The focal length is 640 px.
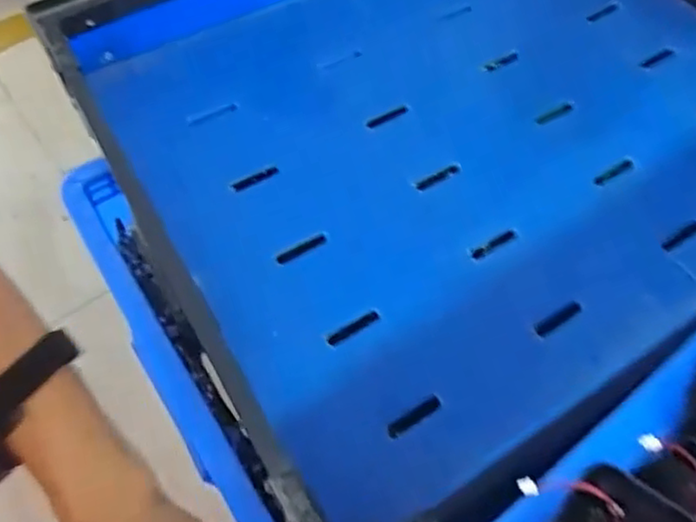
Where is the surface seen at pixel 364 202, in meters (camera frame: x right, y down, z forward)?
(0.013, -0.050, 0.522)

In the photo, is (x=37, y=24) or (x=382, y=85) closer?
(x=37, y=24)

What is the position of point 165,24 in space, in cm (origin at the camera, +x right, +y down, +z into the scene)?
(-16.3, -21.3, 53.9)

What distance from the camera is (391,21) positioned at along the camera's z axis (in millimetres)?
602

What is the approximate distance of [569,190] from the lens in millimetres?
551

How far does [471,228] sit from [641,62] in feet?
0.887

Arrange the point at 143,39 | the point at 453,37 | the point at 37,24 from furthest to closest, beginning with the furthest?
the point at 453,37, the point at 143,39, the point at 37,24

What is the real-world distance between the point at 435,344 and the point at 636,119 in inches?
11.77

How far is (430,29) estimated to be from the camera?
610 millimetres

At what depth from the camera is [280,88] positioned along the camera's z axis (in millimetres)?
554

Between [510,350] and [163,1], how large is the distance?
0.397 metres

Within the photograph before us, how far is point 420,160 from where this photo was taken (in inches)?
21.67

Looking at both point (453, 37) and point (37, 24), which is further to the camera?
point (453, 37)

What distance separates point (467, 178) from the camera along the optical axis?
1.798 feet

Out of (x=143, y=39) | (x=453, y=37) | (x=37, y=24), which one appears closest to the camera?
(x=37, y=24)

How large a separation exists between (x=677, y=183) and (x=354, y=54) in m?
0.303

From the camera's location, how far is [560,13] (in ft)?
2.103

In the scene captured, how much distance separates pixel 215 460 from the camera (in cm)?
41.0

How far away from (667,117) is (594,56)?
0.088m

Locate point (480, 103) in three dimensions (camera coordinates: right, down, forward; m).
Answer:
(0.124, -0.150, 0.592)

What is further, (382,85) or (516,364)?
(382,85)

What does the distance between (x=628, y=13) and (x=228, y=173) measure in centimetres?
45.3

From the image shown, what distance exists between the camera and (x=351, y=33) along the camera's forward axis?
0.591 metres
